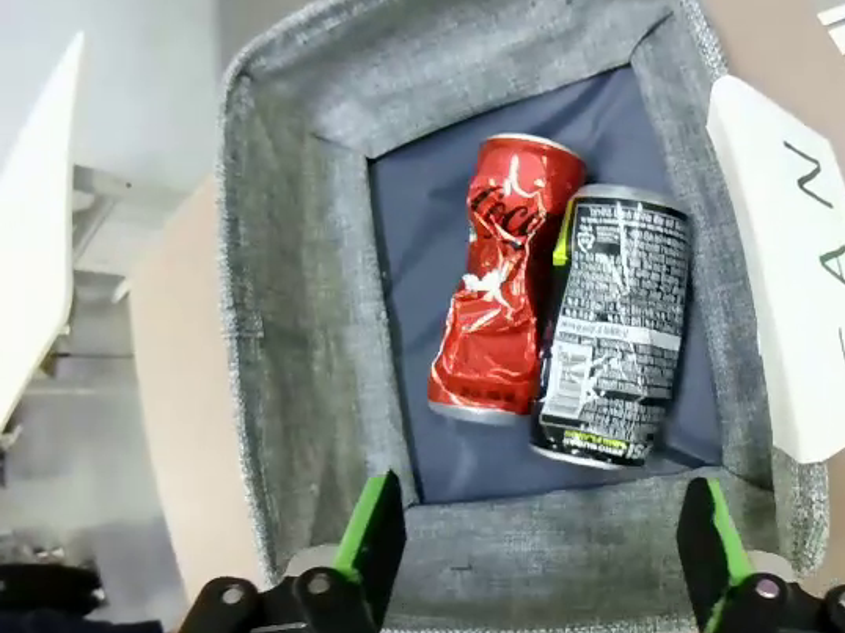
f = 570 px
> Choose right or left: where is the dark can located at (622, 250) relative to the red can located at (482, 379) in the photo?
(A) left
(B) right
B
> Is the measured width of the dark can located at (622, 250) above 2.2 cm?
(A) No
(B) Yes
B
> The red can located at (482, 379) stays where it is. Does the dark can located at (622, 250) need to move up or down in the image to get there?
(A) up
(B) down
B
